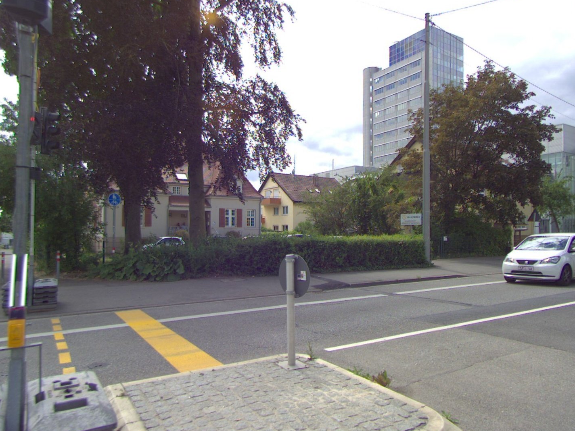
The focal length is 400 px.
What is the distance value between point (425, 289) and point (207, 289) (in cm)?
551

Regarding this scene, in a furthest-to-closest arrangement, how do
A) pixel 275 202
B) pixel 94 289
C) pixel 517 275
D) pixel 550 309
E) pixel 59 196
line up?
1. pixel 275 202
2. pixel 59 196
3. pixel 517 275
4. pixel 94 289
5. pixel 550 309

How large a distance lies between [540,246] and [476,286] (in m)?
3.63

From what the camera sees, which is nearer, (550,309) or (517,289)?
(550,309)

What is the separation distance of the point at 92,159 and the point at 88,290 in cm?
567

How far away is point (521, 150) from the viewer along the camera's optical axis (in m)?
22.3

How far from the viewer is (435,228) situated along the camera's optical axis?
2319 cm

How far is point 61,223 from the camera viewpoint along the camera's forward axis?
1399 centimetres

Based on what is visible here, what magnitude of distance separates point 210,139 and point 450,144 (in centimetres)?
1419

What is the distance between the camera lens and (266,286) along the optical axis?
10.6 m

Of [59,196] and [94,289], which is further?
[59,196]

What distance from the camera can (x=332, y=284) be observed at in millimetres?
11375

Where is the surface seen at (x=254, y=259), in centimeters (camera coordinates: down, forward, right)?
(136, 1280, -110)

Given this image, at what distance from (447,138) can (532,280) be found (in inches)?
430

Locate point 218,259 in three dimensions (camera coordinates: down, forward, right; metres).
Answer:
(1.35, 12.61, -2.23)

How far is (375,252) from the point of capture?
50.6 ft

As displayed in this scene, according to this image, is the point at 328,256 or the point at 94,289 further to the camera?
the point at 328,256

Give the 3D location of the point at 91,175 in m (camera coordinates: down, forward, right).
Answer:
(-1.32, 13.15, -6.66)

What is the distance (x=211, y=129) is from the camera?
599 inches

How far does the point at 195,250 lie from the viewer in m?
12.6

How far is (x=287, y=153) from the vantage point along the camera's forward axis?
18.8m

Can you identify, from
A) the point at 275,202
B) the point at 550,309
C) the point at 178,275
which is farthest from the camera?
the point at 275,202

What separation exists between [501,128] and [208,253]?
15828 mm
